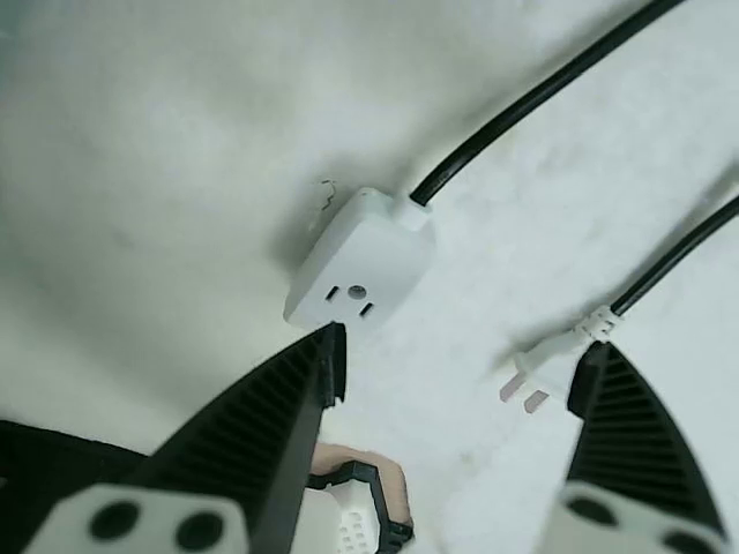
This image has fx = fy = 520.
[request] Estimate the distance from the camera to the spot at (584, 170). [cm] Leave out the unit.
[reply] 14.5
[request] At what distance from the camera does the white outlet socket located at (359, 260) appear (cm)? Leave out the unit.
[reply] 14.6
[request] What depth would a depth sensor at the camera report for the spot at (620, 177) (cm)? Leave out the unit.
[reply] 14.5
[request] What's the distance from my viewpoint to the spot at (640, 215) (cm)? Leave out the unit.
[reply] 15.3
